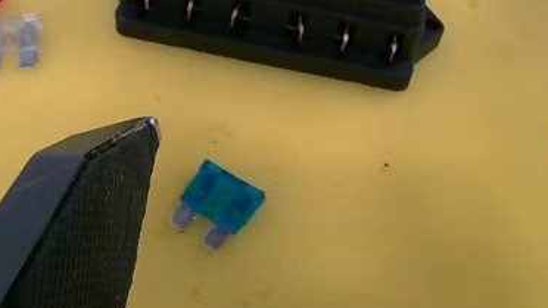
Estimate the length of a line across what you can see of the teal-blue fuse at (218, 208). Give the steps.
True size ≈ 1.7 cm
Opposite edges: (186, 189), (245, 224)
Apparent size = √((245 - 186)² + (224 - 189)²) = 69 px
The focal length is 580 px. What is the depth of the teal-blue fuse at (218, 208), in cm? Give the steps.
Distance from the camera = focal length · true size / apparent size = 580 · 1.7 / 69 = 14.3 cm
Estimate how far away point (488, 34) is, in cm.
20.8
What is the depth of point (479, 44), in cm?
20.4
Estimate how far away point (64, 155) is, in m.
0.08
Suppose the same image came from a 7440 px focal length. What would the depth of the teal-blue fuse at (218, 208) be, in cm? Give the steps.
Distance from the camera = focal length · true size / apparent size = 7440 · 1.7 / 69 = 183.3 cm
